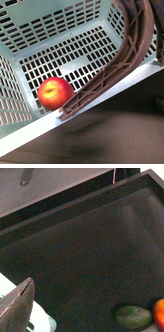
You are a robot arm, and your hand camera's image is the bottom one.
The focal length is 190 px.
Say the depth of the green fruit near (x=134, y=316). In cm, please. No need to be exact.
50 centimetres
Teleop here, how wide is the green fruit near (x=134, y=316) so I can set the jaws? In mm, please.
60 millimetres
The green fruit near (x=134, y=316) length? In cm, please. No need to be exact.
10 centimetres
